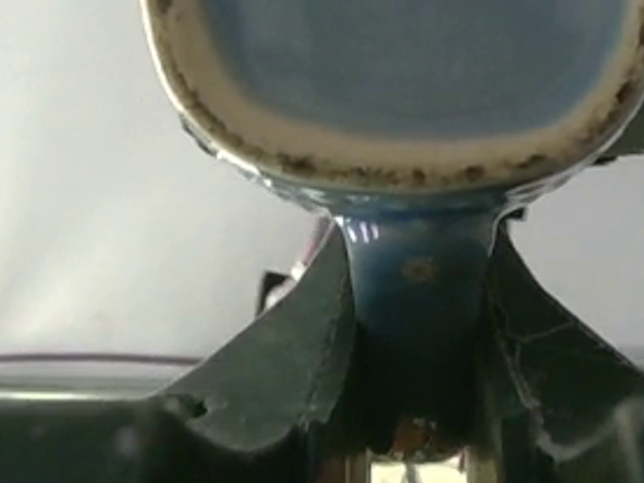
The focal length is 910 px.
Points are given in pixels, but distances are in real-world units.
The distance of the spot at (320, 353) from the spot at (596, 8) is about 0.042 m.
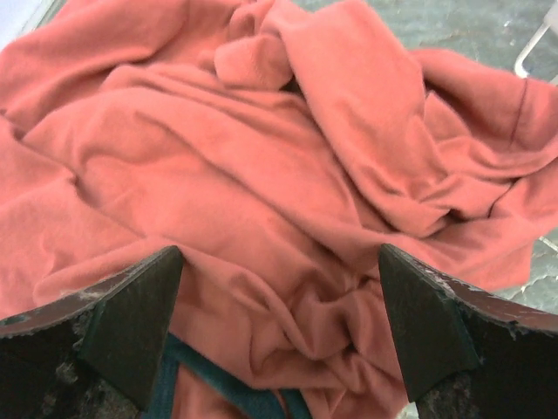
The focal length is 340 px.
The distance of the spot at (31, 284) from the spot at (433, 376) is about 0.178 m.
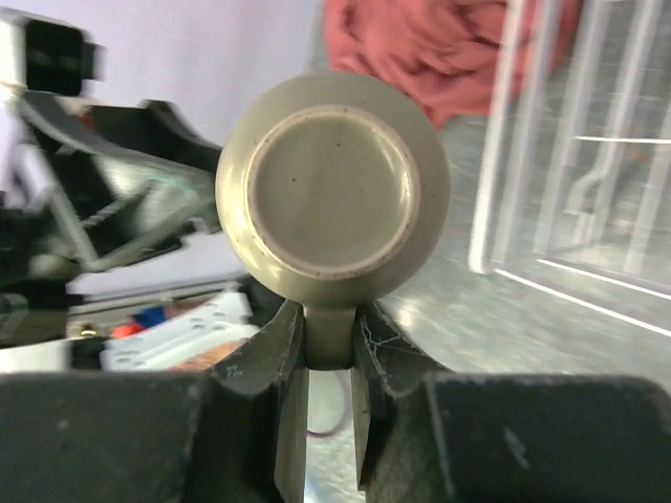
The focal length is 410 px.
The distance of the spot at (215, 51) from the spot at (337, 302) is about 0.636 m.
